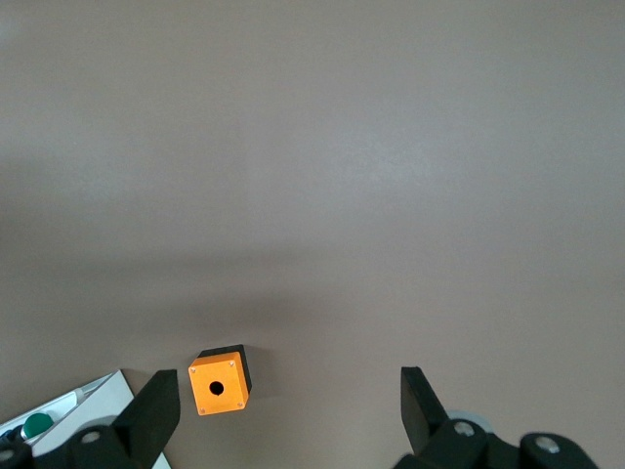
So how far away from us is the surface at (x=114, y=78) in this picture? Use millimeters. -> 579 millimeters
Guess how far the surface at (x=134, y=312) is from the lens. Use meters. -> 0.621 meters
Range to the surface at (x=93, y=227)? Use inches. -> 23.9 inches
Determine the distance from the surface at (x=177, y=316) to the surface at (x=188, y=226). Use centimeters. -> 15.1 centimeters
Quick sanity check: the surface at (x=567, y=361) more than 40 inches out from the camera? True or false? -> false
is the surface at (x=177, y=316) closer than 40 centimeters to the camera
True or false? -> false
